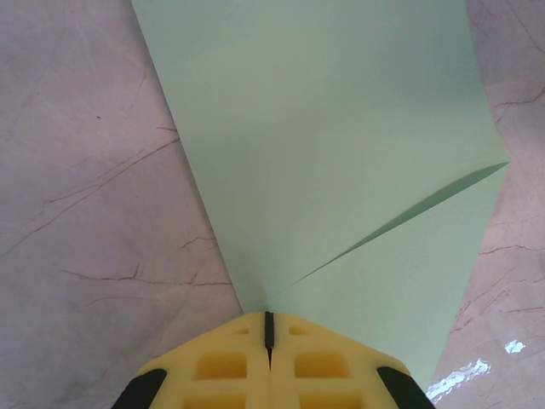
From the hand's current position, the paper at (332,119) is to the right.
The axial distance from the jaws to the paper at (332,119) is 1.2 inches.
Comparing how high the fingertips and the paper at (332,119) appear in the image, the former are lower.
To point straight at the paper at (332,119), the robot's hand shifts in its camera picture up.
